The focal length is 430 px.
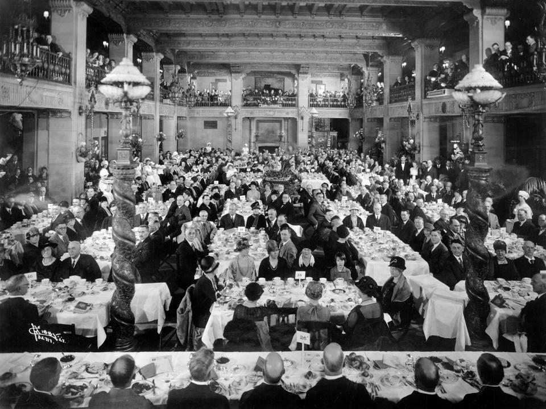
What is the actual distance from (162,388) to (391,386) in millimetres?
2175

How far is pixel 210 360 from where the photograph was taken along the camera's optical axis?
12.3 ft

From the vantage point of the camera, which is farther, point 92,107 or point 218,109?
point 218,109

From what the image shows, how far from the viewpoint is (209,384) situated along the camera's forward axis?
3.82 metres

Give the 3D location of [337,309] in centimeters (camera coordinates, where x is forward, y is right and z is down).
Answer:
(572, 85, 138)

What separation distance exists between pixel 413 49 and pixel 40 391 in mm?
24796

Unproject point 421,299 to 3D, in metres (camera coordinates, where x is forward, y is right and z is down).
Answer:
(6.75, 2.31, 1.48)

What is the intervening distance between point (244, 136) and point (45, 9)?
2179cm

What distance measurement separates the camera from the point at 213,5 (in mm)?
17484

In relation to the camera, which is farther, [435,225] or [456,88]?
[435,225]

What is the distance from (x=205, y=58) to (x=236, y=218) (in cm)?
2092

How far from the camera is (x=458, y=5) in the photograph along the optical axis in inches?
557

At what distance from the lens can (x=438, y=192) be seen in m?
13.6

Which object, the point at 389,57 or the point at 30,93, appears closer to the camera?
the point at 30,93

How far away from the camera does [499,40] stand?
44.5ft

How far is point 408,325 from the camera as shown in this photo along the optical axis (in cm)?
629

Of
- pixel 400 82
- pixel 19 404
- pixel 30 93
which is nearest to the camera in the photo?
pixel 19 404

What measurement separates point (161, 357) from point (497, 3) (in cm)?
1420

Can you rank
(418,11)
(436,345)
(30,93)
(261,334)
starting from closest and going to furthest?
(261,334) → (436,345) → (30,93) → (418,11)

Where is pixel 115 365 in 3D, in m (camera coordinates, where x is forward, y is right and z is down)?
(3.75, -1.36, 1.39)

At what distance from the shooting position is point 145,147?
22.0m

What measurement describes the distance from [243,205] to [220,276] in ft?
17.1

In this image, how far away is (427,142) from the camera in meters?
18.6
